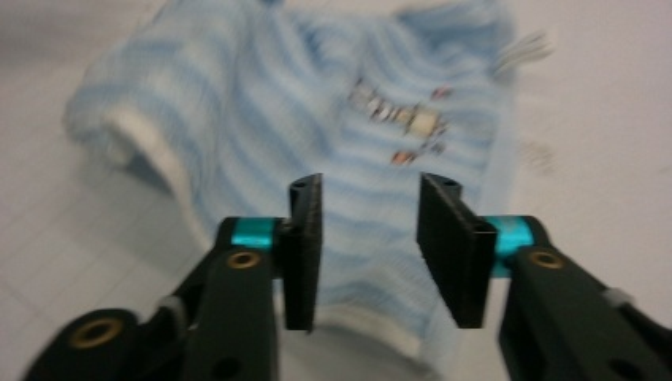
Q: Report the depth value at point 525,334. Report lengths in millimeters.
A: 64 mm.
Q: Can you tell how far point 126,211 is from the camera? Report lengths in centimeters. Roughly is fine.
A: 17 cm.
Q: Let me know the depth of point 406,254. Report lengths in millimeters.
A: 151 mm.
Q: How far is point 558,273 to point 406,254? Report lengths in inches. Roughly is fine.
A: 4 in.
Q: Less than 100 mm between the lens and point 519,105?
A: No.
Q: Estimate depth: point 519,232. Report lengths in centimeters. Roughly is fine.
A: 8 cm.
